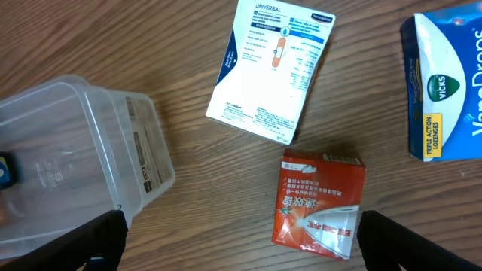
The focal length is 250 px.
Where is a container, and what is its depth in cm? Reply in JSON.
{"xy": [83, 138], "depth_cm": 31.5}
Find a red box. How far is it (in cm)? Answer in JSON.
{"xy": [321, 178], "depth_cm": 21.2}
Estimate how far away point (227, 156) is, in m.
0.265
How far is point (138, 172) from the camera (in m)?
0.217
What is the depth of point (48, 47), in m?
0.312
